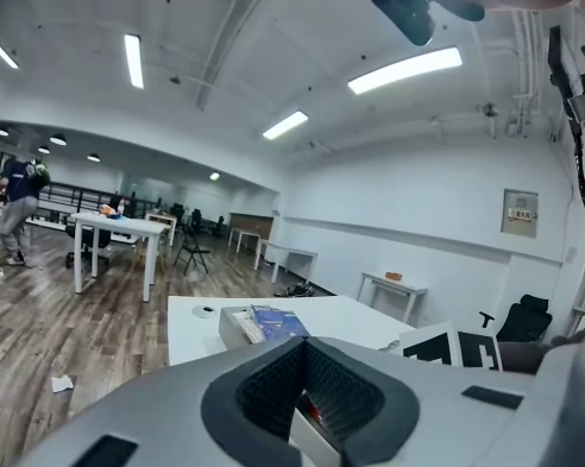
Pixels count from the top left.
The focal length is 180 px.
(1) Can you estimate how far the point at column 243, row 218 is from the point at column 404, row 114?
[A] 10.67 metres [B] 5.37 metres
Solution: B
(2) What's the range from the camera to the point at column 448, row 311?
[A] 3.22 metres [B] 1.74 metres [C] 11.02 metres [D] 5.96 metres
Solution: B
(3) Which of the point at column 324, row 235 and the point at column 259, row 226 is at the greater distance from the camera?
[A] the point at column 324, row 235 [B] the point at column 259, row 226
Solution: B
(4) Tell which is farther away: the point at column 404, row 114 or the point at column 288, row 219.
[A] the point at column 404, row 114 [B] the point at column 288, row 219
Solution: B
